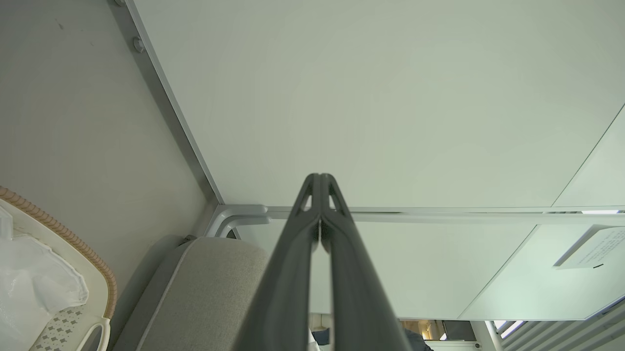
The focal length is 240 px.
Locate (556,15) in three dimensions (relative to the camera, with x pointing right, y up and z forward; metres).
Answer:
(0.469, 0.294, 0.426)

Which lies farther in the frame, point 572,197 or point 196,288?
point 572,197

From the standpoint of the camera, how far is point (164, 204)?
693mm

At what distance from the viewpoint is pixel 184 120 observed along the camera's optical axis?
669 mm

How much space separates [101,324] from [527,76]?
3.031 feet

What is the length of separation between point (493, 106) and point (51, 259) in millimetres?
884

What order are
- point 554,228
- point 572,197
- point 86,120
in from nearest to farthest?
1. point 86,120
2. point 572,197
3. point 554,228

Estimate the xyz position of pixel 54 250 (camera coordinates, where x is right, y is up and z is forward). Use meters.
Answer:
(-0.363, -0.117, 0.313)

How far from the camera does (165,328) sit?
1.539 feet

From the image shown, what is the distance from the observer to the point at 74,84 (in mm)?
444

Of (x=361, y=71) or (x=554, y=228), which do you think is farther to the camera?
(x=554, y=228)

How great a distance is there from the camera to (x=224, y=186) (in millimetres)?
834

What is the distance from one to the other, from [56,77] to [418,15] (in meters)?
0.69

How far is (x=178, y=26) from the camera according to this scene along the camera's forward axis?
0.51m

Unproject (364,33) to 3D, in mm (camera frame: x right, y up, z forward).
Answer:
(106, 276, 487)

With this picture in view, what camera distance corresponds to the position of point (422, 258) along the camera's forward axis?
0.98 meters

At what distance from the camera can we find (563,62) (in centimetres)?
47.8

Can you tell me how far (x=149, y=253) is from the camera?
0.63 meters

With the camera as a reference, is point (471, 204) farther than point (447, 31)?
Yes

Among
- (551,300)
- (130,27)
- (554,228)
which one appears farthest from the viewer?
(551,300)

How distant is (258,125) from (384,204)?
19.27 inches

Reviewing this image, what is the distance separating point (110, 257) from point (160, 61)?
47.1 centimetres

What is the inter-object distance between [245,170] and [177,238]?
30.2 cm
